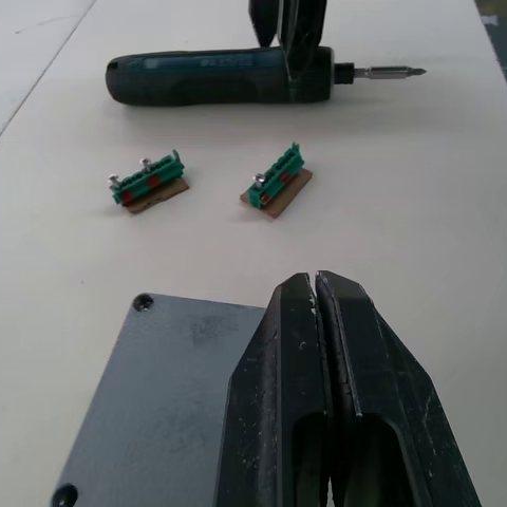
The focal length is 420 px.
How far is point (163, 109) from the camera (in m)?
0.326
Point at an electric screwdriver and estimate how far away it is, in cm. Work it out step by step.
Location: (174, 78)
Edges: (106, 79), (423, 72)
Apparent span = √((423 − 106)² + (79 − 72)²) = 317 px
Real span ≈ 23.6 cm
Depth = focal length × real span ÷ apparent span = 420 × 23.6 ÷ 317 = 31.3 cm
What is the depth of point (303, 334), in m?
0.069
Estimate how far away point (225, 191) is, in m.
0.270
